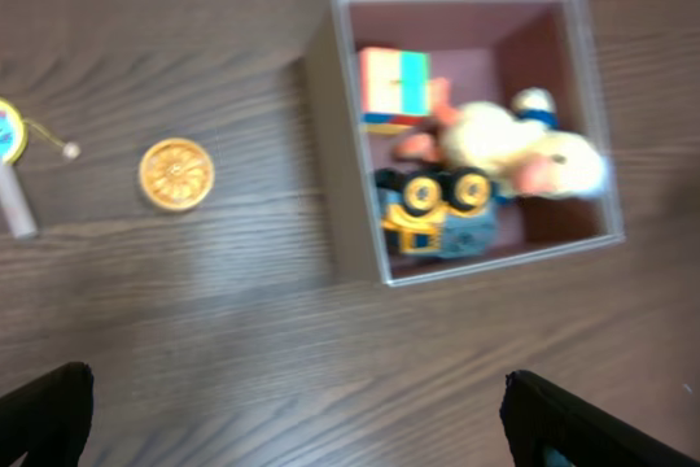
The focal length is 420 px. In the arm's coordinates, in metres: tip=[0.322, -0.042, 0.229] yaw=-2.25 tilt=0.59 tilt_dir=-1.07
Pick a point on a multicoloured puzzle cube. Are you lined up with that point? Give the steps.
Multicoloured puzzle cube: at (394, 69)
Going straight down, the gripper lands at: (220, 302)
Error right in the picture ≈ 0.119 m
Error up in the picture ≈ 0.174 m
Picture right, in the arm's axes = (cos(yaw), sin(yaw)) = (cos(-2.25), sin(-2.25)) = (-0.628, -0.778)
Picture up, in the arm's axes = (-sin(yaw), cos(yaw)) = (0.778, -0.628)
Move = error right × picture right + error up × picture up = 0.119 × (-0.628, -0.778) + 0.174 × (0.778, -0.628) = (0.061, -0.202) m
New position = tip + move = (0.322, -0.042) + (0.061, -0.202) = (0.383, -0.244) m
Distance to move = √(0.061² + (-0.202)²) = 0.211 m
Lined up (within 0.02 m)? 0.211 ≥ 0.02, so no
